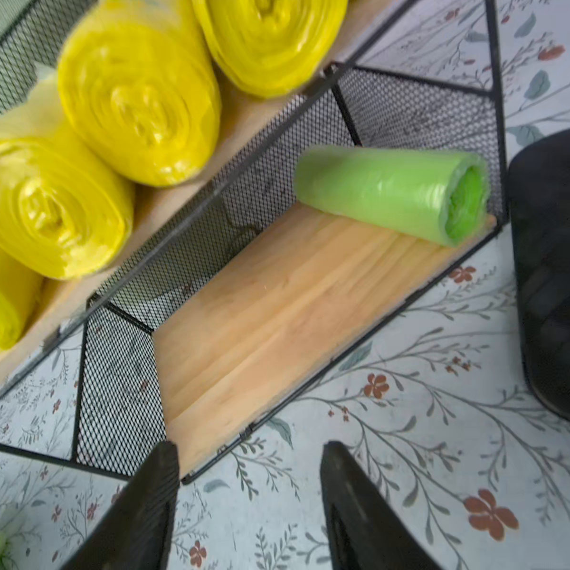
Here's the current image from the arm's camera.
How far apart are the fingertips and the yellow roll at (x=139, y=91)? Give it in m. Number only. 0.110
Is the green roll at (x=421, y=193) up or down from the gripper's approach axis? up
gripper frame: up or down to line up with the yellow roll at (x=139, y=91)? up
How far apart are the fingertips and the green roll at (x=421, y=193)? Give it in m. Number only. 0.171
